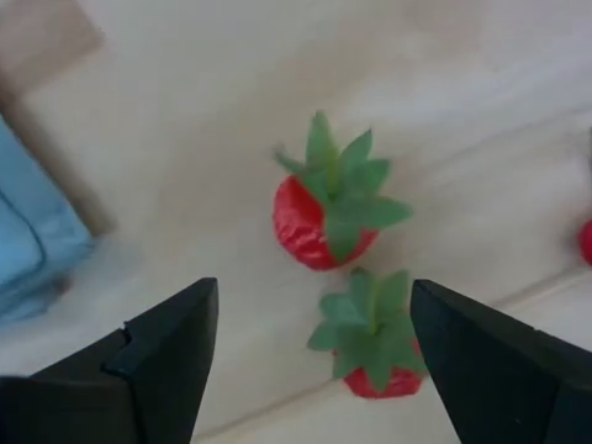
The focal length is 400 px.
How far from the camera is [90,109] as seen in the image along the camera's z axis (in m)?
0.121

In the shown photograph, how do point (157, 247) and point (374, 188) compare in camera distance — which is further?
point (157, 247)

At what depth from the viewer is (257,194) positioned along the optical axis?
13.2 cm

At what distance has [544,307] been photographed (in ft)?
0.491

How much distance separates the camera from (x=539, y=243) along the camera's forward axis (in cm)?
14.1

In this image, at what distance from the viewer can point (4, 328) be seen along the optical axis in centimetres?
14.7

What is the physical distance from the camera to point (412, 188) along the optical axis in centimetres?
13.3

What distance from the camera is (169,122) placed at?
0.123 meters

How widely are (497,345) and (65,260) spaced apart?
0.124 m

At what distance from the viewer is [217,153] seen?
0.127 meters

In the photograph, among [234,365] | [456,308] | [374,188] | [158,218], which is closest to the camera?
[456,308]

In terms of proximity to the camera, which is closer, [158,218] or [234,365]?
[158,218]

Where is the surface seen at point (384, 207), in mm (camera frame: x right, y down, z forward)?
(23, -4, 106)

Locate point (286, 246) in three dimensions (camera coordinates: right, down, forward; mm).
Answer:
(-3, 7, 113)

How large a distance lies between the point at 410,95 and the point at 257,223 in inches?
2.48

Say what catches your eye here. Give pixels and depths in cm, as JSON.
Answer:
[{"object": "wooden counter", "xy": [201, 74], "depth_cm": 11.9}]

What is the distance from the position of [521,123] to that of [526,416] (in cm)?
9.3

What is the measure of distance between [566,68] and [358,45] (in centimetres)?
6.3
